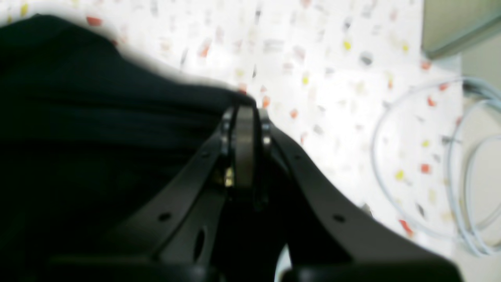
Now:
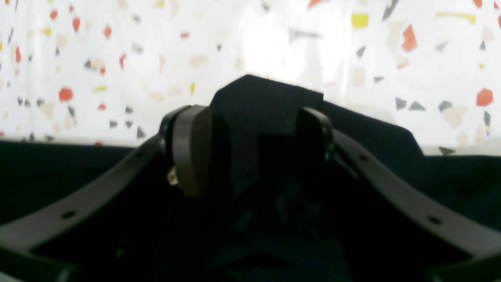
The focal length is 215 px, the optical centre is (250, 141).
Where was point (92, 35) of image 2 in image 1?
out of view
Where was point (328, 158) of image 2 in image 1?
on the gripper
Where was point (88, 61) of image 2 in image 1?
out of view
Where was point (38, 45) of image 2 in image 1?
out of view
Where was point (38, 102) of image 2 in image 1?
out of view
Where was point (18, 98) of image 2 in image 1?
out of view
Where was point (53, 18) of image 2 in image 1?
out of view
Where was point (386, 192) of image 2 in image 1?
on the gripper
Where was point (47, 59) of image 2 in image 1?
out of view
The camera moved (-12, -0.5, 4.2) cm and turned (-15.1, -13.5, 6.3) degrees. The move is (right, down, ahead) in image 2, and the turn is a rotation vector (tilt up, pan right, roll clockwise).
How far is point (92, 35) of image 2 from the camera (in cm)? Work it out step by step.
In image 1: out of view, so can't triangulate
Depth by eye ≈ 16.3 cm
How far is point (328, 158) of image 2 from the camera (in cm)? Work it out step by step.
In image 1: it moves with the camera, so can't triangulate
Depth by eye ≈ 8.1 cm
